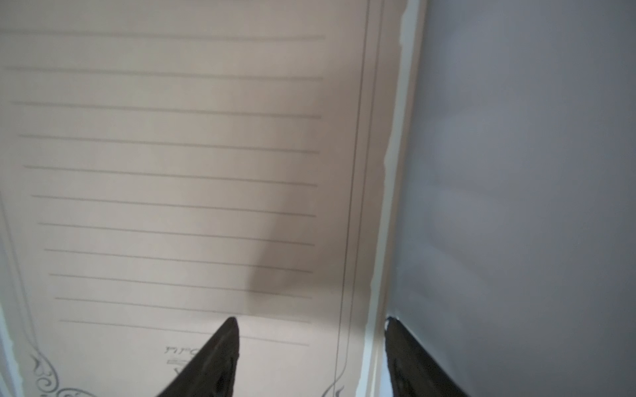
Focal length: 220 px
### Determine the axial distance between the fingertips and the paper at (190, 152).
2.2 cm

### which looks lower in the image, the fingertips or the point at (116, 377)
the point at (116, 377)

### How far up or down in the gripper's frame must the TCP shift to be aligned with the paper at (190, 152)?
up by 6.5 cm

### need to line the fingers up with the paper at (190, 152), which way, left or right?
left

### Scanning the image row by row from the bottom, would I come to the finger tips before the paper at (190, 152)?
yes

